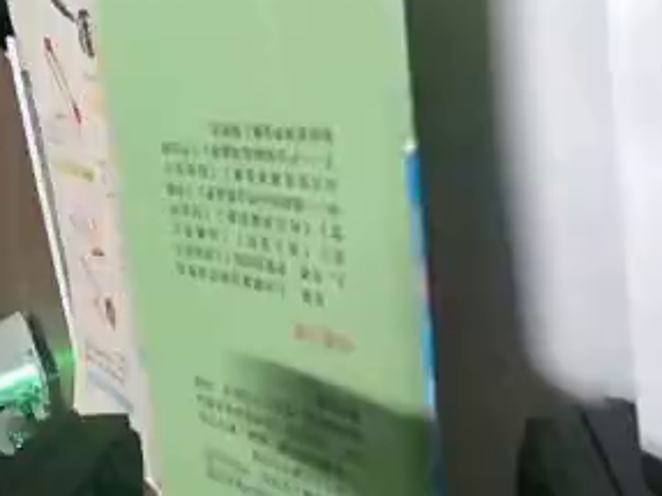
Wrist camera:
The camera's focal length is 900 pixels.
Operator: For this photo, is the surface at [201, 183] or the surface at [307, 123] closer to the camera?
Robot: The surface at [307, 123]
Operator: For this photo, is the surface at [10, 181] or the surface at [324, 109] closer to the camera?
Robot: The surface at [324, 109]
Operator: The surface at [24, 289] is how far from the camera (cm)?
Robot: 133 cm
